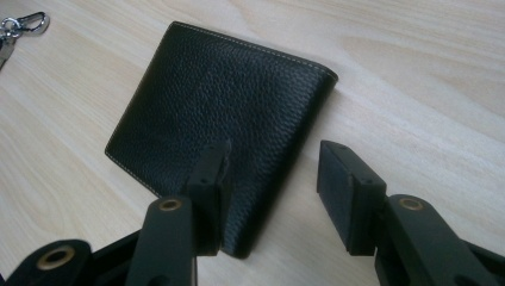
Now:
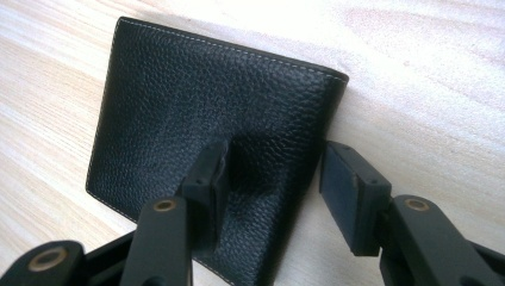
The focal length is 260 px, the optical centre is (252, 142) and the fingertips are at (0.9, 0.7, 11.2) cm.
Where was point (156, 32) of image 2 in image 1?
[198, 33]
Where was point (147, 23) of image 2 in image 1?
[193, 26]
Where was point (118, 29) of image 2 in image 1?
[170, 28]
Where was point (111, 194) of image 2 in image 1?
[127, 160]
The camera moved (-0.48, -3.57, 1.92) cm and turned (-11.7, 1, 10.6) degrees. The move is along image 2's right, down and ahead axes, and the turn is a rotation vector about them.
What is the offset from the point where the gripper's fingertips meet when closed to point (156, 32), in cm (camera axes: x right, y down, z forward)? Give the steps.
Match in image 1: (198, 33)
Lens distortion: small
Corrected for the turn = (198, 33) rotated by (11.7, -1, -10.6) degrees = (160, -22)
Parallax in y = -22 - 32 = -54 px
Pixels from centre = -22 - 142 = -164 px
Depth = (focal length * move down - pixels from centre * move ahead) / parallax = (260 * (-3.57) - (-164) * 1.92) / (-54) = (-928.2 - (-314.88)) / (-54) = -613.32 / (-54) = 11.4 cm
Right of the camera = (x - centre x) * depth / focal length = (156 - 252) * 11.4 / 260 = -4.2 cm
Down from the camera = (y - centre y) * depth / focal length = (32 - 142) * 11.4 / 260 = -4.8 cm
Offset = (right, down, depth) - fingertips = (-4.2, -4.8, 11.4) - (0.9, 0.7, 11.2) = (-5.1, -5.5, 0.2) cm
Between the fingers? no
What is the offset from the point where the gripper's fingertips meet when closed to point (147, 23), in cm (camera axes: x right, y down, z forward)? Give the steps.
Match in image 1: (193, 26)
Lens distortion: small
Corrected for the turn = (193, 26) rotated by (11.7, -1, -10.6) degrees = (153, -30)
Parallax in y = -30 - 23 = -53 px
Pixels from centre = -30 - 142 = -172 px
Depth = (focal length * move down - pixels from centre * move ahead) / parallax = (260 * (-3.57) - (-172) * 1.92) / (-53) = (-928.2 - (-330.24)) / (-53) = -597.96 / (-53) = 11.3 cm
Right of the camera = (x - centre x) * depth / focal length = (147 - 252) * 11.3 / 260 = -4.6 cm
Down from the camera = (y - centre y) * depth / focal length = (23 - 142) * 11.3 / 260 = -5.2 cm
Offset = (right, down, depth) - fingertips = (-4.6, -5.2, 11.3) - (0.9, 0.7, 11.2) = (-5.5, -5.9, 0.1) cm
Between the fingers? no
